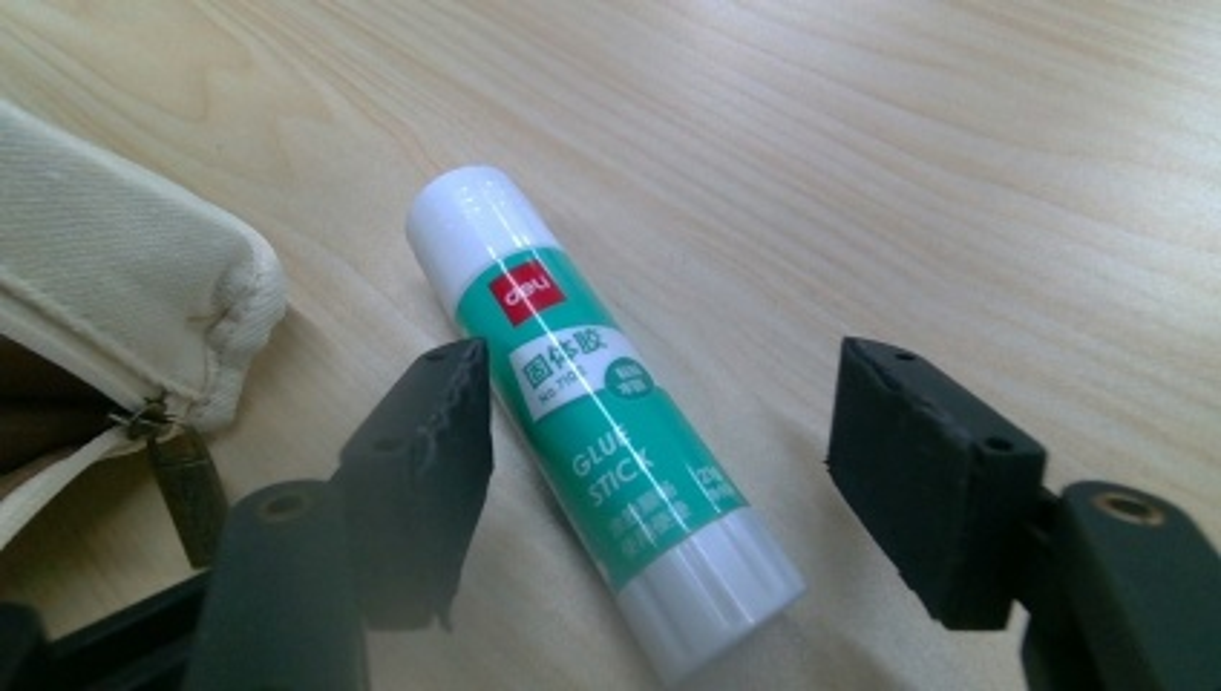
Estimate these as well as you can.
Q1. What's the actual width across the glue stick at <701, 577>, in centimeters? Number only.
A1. 2.3

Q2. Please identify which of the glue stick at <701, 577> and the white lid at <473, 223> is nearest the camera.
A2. glue stick

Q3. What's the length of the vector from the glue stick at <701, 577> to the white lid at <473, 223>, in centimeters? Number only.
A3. 7.5

